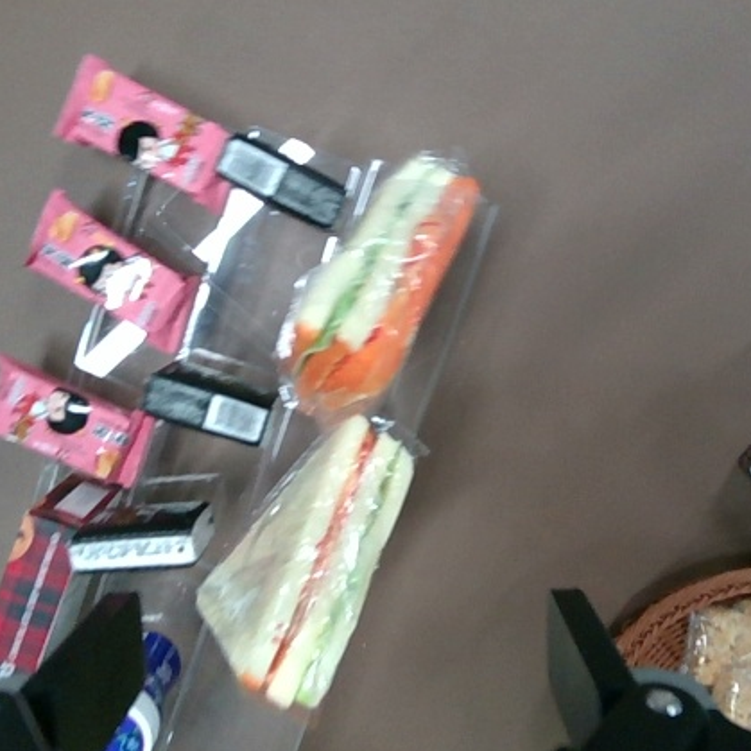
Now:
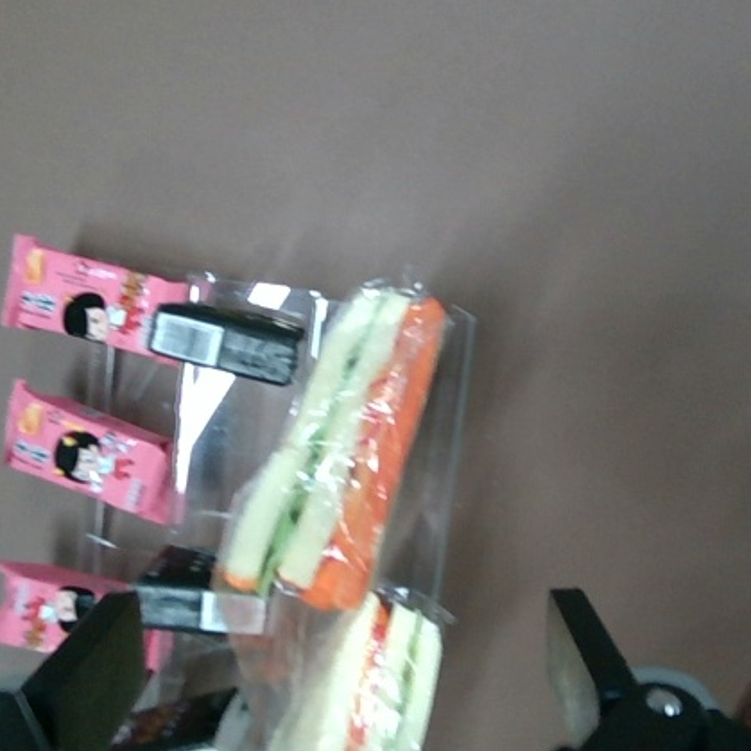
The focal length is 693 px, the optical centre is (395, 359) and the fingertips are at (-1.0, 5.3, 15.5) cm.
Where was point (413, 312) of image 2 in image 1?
[457, 181]
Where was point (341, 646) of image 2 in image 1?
[336, 449]
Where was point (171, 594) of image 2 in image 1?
[182, 390]
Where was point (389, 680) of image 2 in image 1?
[370, 486]
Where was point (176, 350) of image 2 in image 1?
[241, 175]
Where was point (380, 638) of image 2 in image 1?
[368, 453]
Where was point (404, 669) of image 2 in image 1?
[382, 482]
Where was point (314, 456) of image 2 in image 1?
[370, 262]
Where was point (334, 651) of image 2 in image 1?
[330, 452]
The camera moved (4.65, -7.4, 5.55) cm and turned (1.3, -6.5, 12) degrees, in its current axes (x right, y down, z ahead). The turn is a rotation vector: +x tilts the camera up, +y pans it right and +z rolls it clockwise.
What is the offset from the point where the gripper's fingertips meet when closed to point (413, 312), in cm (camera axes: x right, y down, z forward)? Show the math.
Same point in image 1: (457, 181)
Lens distortion: small
With the camera's turn undone = (457, 181) rotated by (-1.3, 6.5, -12) degrees = (499, 178)
Disparity in y = 178 - 312 = -134 px
Pixels from centre = 178 - 359 = -181 px
Depth = (focal length * move down - pixels from centre * move ahead) / disparity = (693 * (-7.4) - (-181) * 5.55) / (-134) = (-5128.2 - (-1004.55)) / (-134) = -4123.65 / (-134) = 30.8 cm
Right of the camera = (x - centre x) * depth / focal length = (413 - 395) * 30.8 / 693 = 0.8 cm
Down from the camera = (y - centre y) * depth / focal length = (312 - 359) * 30.8 / 693 = -2.1 cm
From the fingertips = (right, down, depth) - fingertips = (0.8, -2.1, 30.8) - (-1.0, 5.3, 15.5) = (1.8, -7.4, 15.3) cm
Between the fingers? no
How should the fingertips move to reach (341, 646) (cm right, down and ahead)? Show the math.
Same point in image 1: (336, 449)
Lens distortion: small
With the camera's turn undone = (336, 449) rotated by (-1.3, 6.5, -12) degrees = (436, 467)
Disparity in y = 467 - 646 = -179 px
Pixels from centre = 467 - 359 = 108 px
Depth = (focal length * move down - pixels from centre * move ahead) / disparity = (693 * (-7.4) - 108 * 5.55) / (-179) = (-5128.2 - 599.4) / (-179) = -5727.6 / (-179) = 32.0 cm
Right of the camera = (x - centre x) * depth / focal length = (341 - 395) * 32.0 / 693 = -2.5 cm
Down from the camera = (y - centre y) * depth / focal length = (646 - 359) * 32.0 / 693 = 13.3 cm
From the fingertips = (right, down, depth) - fingertips = (-2.5, 13.3, 32.0) - (-1.0, 5.3, 15.5) = (-1.5, 8.0, 16.5) cm
Between the fingers? no
